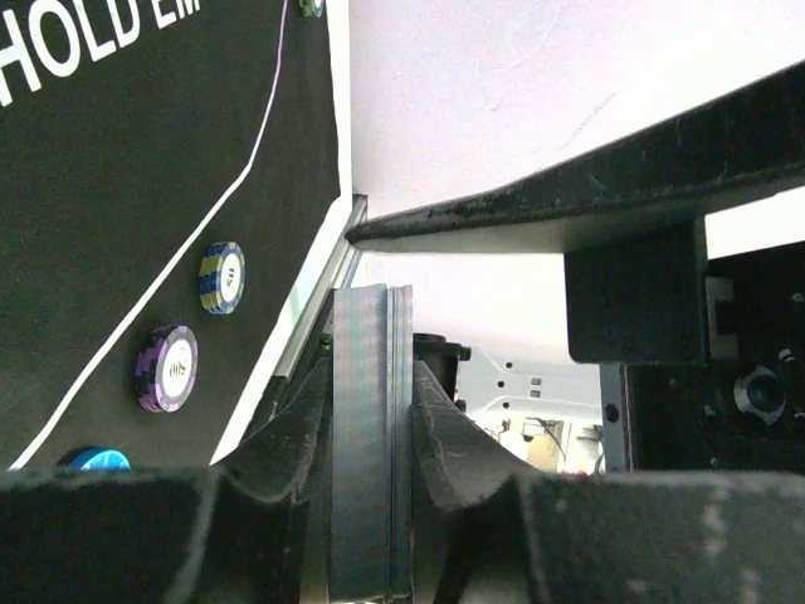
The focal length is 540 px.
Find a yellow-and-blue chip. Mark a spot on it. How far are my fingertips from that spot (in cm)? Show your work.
Where the fingertips would meet: pixel (376, 367), depth ~ 14.9 cm
Yellow-and-blue chip: pixel (223, 257), depth ~ 29.1 cm
Ahead = object depth - fingertip depth = 29.1 - 14.9 = 14.2 cm
Right of the fingertips ~ -8.5 cm
Down from the fingertips ~ -4.2 cm
Total distance = sqrt(ahead**2 + right**2 + down**2) = sqrt(14.2**2 + (-8.5)**2 + (-4.2)**2) = 17.1 cm
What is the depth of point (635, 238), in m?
0.152
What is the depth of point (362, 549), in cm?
10.0
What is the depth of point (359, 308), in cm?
11.0
